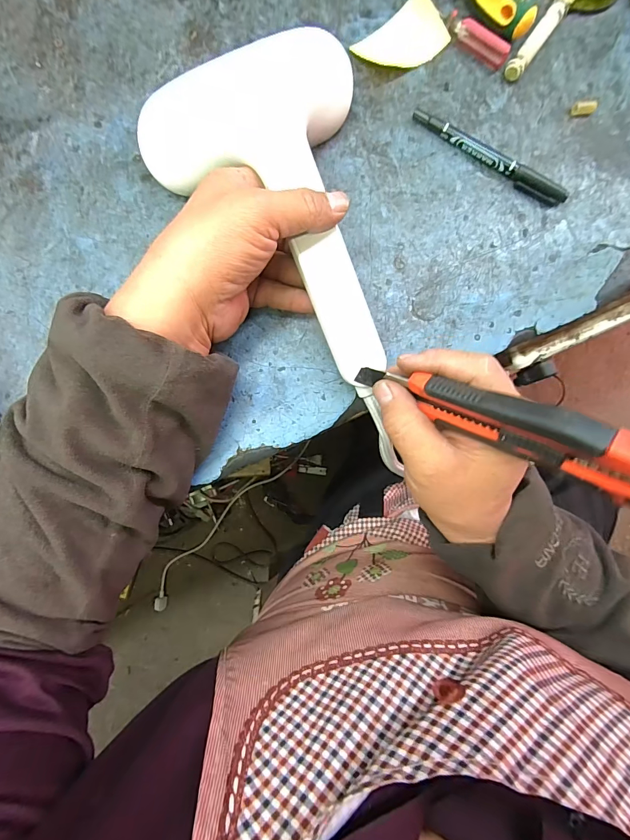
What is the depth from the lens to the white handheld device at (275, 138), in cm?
27.0
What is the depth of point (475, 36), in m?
0.294
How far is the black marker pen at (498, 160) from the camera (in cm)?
29.9
